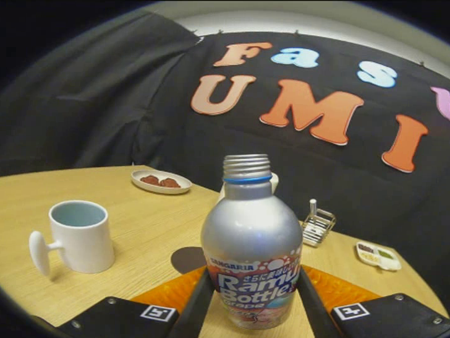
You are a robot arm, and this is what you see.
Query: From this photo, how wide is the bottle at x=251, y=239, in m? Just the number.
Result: 0.058
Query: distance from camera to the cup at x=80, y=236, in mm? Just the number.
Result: 141
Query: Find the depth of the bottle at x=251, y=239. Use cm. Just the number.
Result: 10.1
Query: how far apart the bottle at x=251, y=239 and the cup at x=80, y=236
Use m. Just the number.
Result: 0.171
